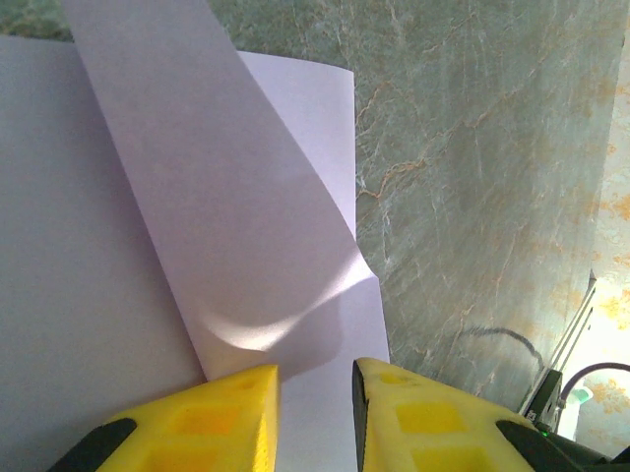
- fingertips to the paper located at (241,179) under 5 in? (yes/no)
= yes
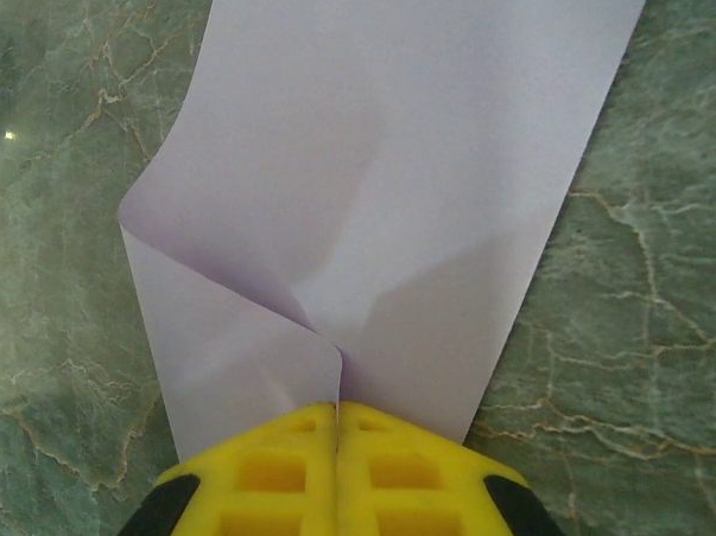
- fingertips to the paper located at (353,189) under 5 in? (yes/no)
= yes
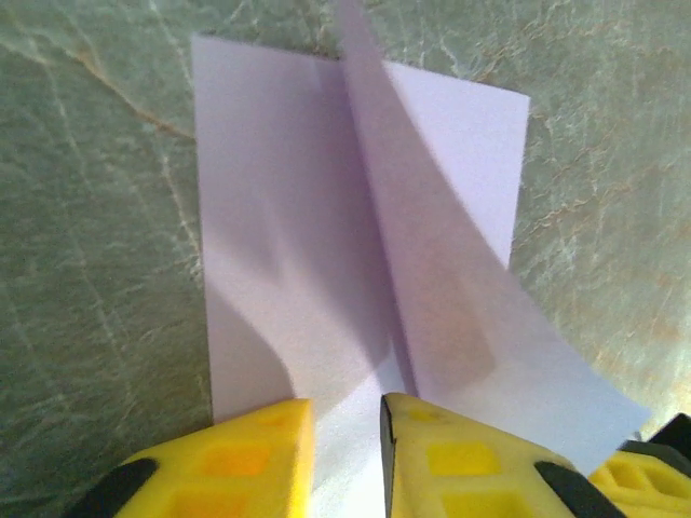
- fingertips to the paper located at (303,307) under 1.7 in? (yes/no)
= yes
